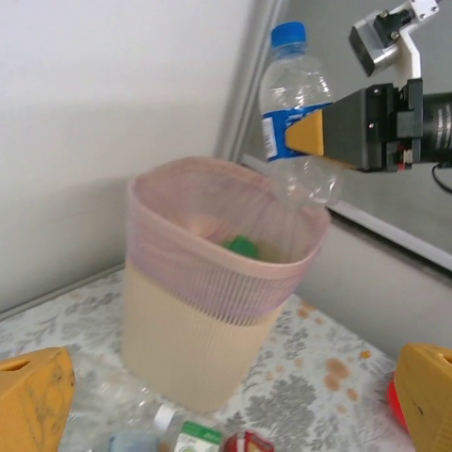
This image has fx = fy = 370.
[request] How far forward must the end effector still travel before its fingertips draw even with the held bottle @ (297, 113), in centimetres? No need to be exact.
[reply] approximately 25 centimetres
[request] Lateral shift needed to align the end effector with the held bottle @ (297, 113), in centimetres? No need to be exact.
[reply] 5 centimetres right
